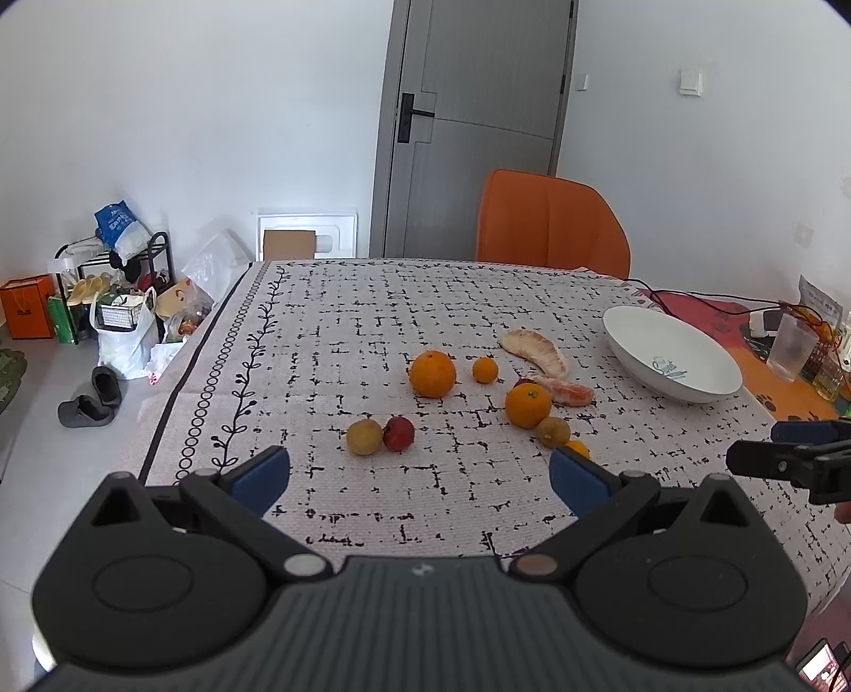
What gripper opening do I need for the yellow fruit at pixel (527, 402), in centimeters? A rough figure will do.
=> Roughly 4 centimeters
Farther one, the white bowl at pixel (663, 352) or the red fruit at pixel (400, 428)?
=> The white bowl
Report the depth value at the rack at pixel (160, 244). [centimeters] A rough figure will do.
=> Roughly 152 centimeters
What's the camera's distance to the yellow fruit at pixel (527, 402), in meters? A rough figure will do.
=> Roughly 0.32 meters
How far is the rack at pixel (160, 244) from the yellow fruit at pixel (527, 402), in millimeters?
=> Roughly 1877 millimeters
